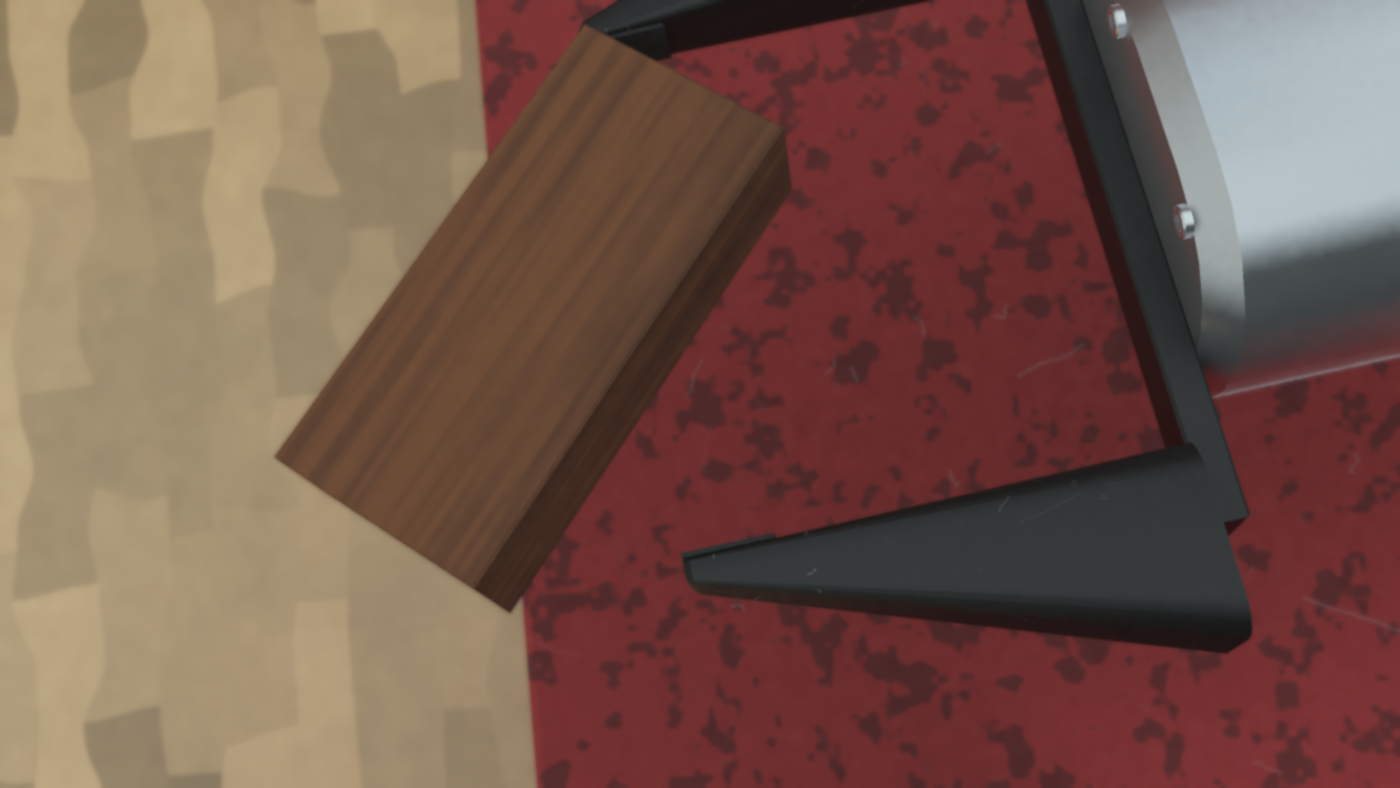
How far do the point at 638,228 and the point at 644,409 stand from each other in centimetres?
3.2

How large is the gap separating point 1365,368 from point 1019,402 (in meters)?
0.083

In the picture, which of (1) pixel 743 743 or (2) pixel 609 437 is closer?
(2) pixel 609 437

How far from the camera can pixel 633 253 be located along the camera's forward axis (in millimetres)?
235

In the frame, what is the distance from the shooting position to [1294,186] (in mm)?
209

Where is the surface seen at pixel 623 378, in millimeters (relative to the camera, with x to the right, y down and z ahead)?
(-12, -2, 233)

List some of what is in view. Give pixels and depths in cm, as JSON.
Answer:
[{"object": "block", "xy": [544, 315], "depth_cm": 23.3}]

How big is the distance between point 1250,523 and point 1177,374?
0.468ft

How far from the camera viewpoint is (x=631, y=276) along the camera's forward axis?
0.766ft

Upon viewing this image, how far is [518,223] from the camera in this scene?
0.239 metres

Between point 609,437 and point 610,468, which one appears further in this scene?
point 610,468

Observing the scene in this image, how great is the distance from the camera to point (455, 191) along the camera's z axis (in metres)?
1.093

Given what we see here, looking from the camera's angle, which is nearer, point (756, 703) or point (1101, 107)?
point (1101, 107)

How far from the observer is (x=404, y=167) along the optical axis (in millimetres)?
1097

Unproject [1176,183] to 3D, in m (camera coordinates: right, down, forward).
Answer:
(0.069, -0.031, 0.217)

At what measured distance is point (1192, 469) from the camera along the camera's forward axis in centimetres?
21.4

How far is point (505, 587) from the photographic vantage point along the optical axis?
23.4cm

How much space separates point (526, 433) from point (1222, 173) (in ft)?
0.353
